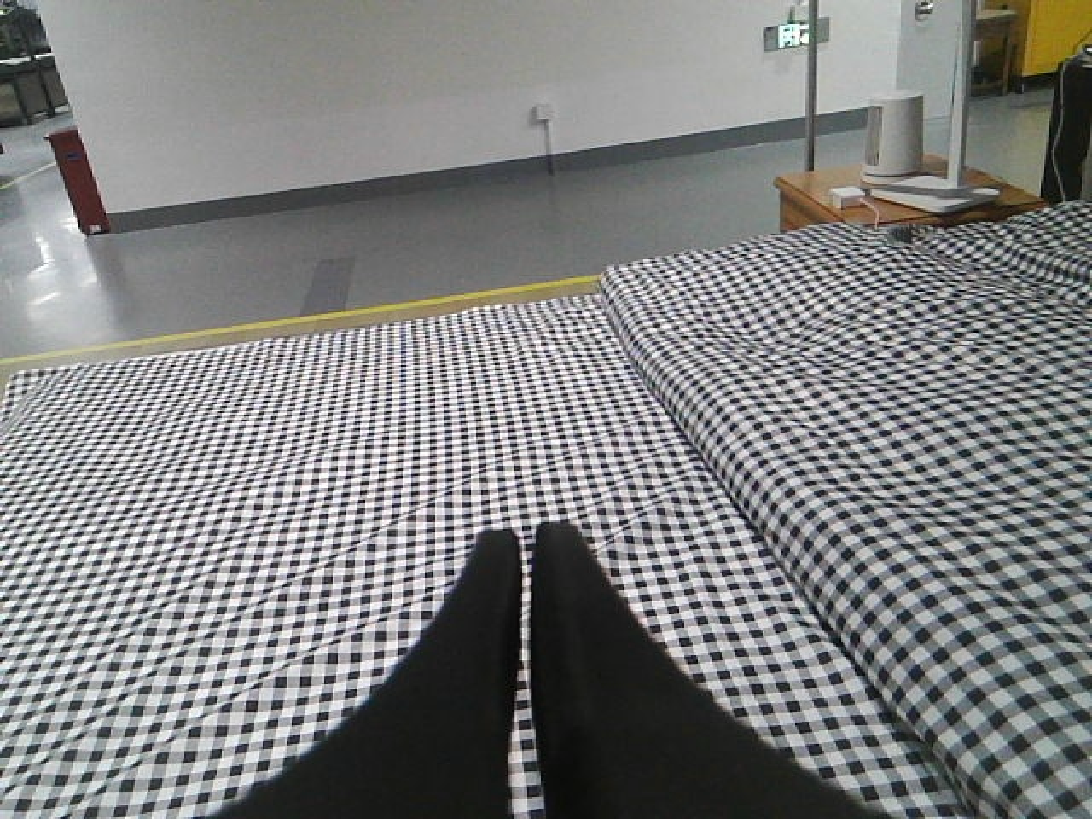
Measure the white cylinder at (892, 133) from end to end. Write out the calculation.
Actual size ≈ 18.4 cm
Edge pixels: (892, 92), (892, 178)
Apparent size = 178 − 92 = 86 px
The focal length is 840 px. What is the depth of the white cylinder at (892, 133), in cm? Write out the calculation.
Depth = focal length × actual size ÷ apparent size = 840 × 18.4 ÷ 86 = 179.7 cm
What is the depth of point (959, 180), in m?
1.776
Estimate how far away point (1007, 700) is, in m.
0.548
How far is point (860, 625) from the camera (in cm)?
66.1
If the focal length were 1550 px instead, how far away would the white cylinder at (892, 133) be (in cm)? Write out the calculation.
Depth = focal length × actual size ÷ apparent size = 1550 × 18.4 ÷ 86 = 331.6 cm
